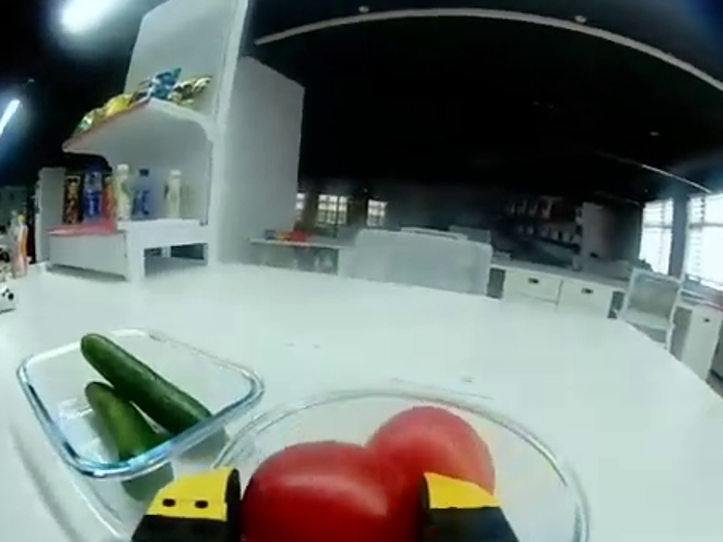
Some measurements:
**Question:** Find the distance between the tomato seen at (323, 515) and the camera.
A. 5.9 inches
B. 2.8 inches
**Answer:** B

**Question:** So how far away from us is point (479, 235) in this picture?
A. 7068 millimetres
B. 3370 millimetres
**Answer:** B

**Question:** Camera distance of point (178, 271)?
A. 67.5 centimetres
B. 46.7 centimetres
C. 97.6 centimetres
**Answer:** C

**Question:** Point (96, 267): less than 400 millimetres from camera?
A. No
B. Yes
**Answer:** A

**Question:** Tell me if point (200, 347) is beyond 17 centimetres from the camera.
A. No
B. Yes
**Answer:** B

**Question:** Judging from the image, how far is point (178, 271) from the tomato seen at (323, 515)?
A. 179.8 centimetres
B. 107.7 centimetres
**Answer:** B

